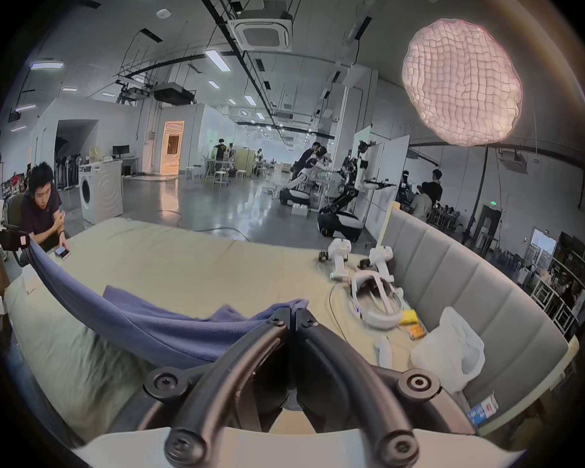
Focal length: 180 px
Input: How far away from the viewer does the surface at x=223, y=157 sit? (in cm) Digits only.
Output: 593.5
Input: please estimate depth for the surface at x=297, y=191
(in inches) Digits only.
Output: 156.9
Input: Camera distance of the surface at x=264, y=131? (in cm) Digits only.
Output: 628.8
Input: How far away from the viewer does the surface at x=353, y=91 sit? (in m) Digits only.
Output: 4.432
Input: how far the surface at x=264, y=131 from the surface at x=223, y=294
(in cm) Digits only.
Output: 715.5
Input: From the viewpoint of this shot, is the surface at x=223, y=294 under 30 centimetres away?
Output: No.
